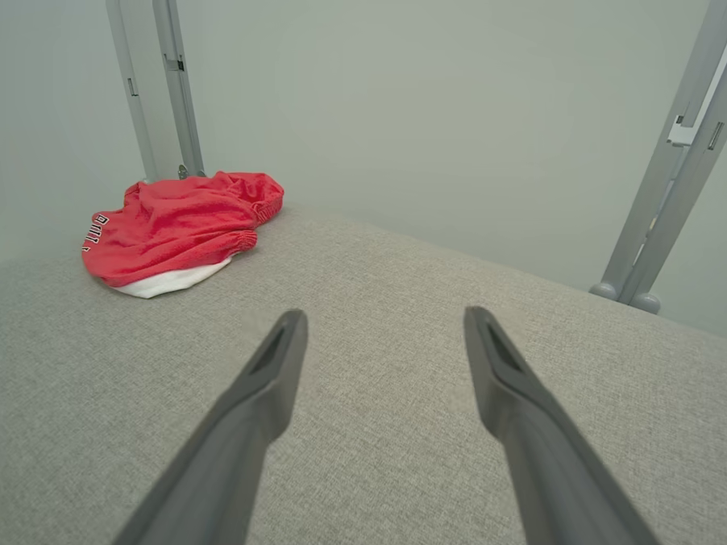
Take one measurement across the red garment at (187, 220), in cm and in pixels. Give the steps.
Actual size: about 21.7 cm
Endpoints: (82, 245), (282, 198)
Apparent size = sqrt((282 - 82)^2 + (245 - 198)^2) = 205 px
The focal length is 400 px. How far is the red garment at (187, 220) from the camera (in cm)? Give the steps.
Distance from the camera = focal length * actual size / apparent size = 400 * 21.7 / 205 = 42.3 cm
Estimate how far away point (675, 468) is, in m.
0.213
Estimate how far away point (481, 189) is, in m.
0.682
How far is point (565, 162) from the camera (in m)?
0.595
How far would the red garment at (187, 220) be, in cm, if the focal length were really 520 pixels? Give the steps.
Distance from the camera = focal length * actual size / apparent size = 520 * 21.7 / 205 = 55.0 cm
